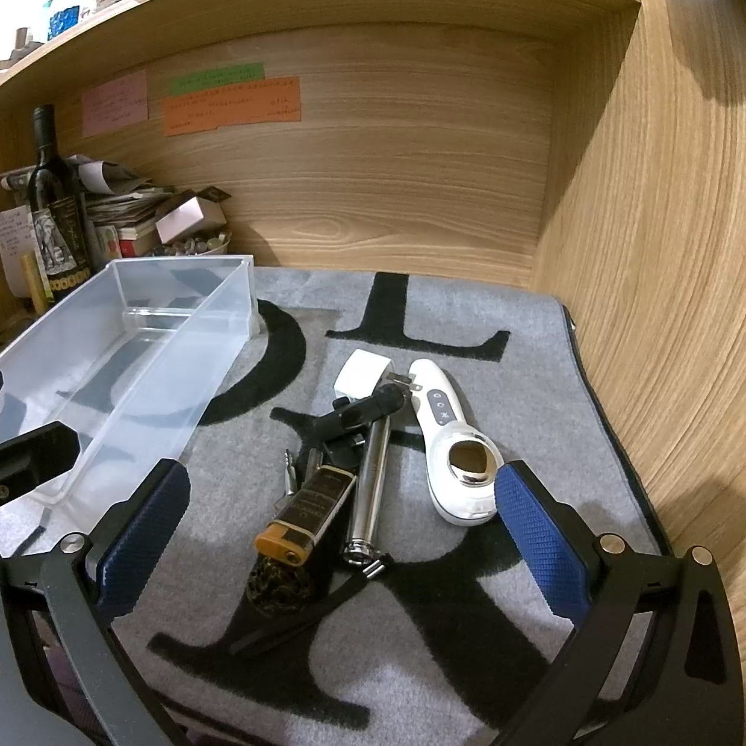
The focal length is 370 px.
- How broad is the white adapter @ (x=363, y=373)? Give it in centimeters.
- ~2.8 centimetres
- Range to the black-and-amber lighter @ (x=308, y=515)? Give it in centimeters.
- ~16.5 centimetres
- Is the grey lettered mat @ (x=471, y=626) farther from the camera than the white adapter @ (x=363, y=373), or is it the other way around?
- the white adapter
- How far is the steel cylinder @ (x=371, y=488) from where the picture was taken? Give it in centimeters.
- ~19.7 centimetres
